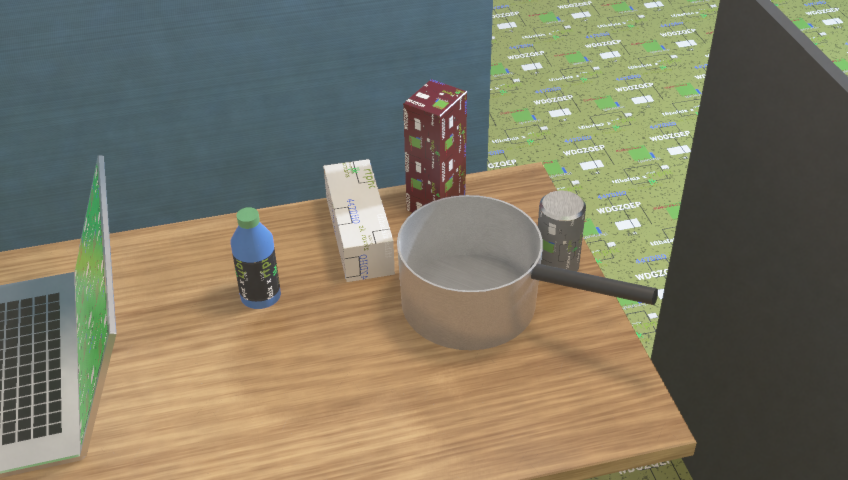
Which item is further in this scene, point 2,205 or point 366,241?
point 2,205

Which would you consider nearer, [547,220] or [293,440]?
[293,440]

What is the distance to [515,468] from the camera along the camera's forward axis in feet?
4.262

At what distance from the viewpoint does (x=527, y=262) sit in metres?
1.523

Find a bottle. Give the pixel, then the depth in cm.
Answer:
(255, 261), 145.1 cm

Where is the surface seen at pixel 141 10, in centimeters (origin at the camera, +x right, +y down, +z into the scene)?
(-47.5, -38.6, 176.6)

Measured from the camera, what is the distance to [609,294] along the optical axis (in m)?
1.353

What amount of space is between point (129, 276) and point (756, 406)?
3.427 ft

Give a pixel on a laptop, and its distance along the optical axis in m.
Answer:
(57, 351), 1.438 m

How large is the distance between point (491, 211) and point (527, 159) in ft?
4.560

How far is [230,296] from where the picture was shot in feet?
5.027

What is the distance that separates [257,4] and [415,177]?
458 mm

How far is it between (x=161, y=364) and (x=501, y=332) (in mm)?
467

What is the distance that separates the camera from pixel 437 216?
5.006ft

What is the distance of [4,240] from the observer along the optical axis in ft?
6.557

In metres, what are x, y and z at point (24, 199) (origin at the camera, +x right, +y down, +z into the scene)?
(-0.742, -0.075, 1.950)

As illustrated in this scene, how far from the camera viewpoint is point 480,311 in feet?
4.577

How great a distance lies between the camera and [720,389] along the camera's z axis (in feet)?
6.225

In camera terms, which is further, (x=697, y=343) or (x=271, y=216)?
(x=697, y=343)
